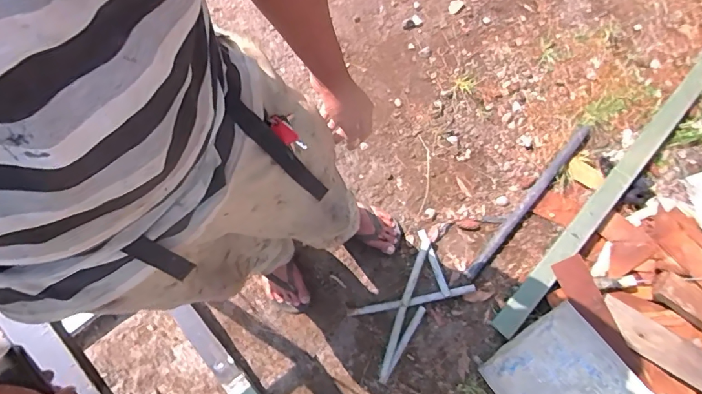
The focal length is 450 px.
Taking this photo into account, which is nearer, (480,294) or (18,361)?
(18,361)

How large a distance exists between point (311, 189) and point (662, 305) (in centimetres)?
101.8

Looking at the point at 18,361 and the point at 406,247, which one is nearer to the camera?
the point at 18,361

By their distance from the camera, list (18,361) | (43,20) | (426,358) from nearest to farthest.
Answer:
(43,20), (18,361), (426,358)

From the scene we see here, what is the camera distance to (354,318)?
1.225 metres

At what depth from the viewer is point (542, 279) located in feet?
3.757

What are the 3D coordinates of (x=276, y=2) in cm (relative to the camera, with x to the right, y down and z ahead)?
(-8.0, -20.9, 47.9)

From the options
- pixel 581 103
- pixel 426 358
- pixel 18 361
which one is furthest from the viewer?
pixel 581 103

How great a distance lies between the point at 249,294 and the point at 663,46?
4.790 feet

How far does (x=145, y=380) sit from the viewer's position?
3.917 ft

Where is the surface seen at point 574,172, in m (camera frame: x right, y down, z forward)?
(0.646, -0.070, 1.288)

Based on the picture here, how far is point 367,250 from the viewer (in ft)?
4.122

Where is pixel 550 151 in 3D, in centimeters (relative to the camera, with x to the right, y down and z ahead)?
(57.9, -13.2, 129.4)

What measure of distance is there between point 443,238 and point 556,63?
2.176ft

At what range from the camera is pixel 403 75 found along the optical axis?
4.550ft

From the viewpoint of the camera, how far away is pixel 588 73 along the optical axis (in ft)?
4.459

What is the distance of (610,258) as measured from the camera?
4.036 feet

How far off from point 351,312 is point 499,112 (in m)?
0.730

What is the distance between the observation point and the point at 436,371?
118.0cm

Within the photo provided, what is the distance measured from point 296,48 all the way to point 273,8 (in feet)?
0.215

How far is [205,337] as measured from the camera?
1156mm

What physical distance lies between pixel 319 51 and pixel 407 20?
977 millimetres

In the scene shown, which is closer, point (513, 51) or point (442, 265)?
point (442, 265)
